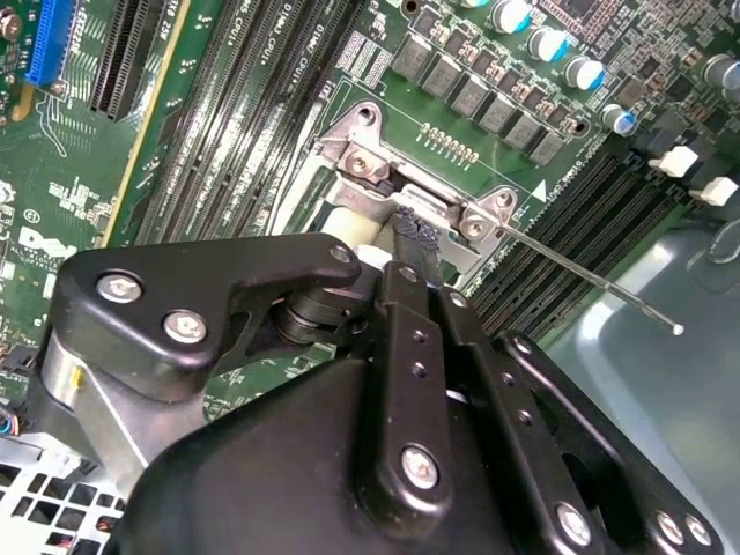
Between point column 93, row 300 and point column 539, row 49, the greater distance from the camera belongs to point column 539, row 49.
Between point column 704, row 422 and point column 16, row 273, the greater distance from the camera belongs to point column 16, row 273.
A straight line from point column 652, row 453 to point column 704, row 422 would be 1.8cm long.
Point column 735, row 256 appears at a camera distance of 14.7cm.
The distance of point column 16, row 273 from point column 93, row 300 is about 13.9cm.
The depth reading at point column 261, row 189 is 15.2cm.
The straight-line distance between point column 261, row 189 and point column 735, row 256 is 15.6cm.
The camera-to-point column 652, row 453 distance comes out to 14.5cm.
